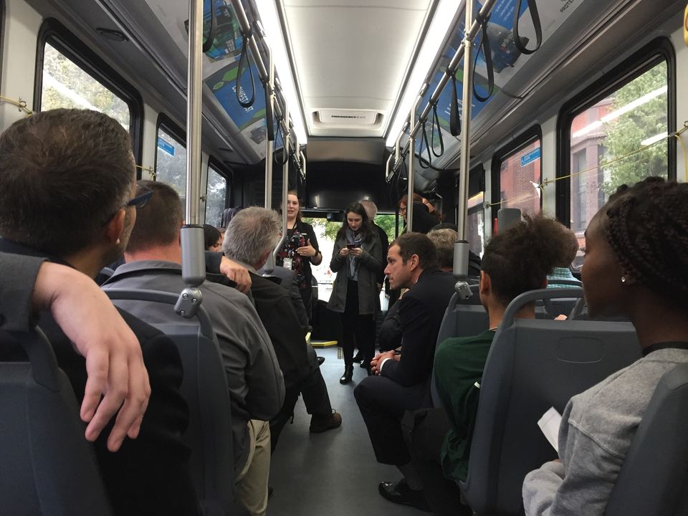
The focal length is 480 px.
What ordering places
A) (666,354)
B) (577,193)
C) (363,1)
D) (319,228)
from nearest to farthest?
(666,354) < (363,1) < (577,193) < (319,228)

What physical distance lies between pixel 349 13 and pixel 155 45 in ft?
4.26

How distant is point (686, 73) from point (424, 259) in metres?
1.64

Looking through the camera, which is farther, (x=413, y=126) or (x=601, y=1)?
(x=413, y=126)

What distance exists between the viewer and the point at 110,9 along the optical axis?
2623 millimetres

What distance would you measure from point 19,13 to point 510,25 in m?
2.71

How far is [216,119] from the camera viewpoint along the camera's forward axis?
458 centimetres

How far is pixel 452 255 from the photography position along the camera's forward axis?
2963 mm

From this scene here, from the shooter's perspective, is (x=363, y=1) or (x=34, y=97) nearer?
(x=34, y=97)

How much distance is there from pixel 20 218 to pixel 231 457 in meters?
0.89

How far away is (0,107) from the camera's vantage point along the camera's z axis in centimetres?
219

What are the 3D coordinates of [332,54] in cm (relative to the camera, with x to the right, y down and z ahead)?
(-9, -165, 386)

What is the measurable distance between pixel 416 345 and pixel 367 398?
362 millimetres

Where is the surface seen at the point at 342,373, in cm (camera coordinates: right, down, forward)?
(-1, 109, 451)

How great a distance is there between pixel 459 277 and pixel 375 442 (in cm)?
102

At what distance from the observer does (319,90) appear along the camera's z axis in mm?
4664

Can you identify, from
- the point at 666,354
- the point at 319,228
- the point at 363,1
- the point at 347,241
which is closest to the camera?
the point at 666,354

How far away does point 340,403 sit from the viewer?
359 cm

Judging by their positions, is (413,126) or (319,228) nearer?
(413,126)

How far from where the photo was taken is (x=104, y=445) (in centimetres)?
65

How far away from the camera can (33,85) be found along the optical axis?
7.87 feet

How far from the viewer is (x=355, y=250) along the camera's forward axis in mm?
4082

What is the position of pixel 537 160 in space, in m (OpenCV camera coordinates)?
(1.72, -0.86, 4.23)
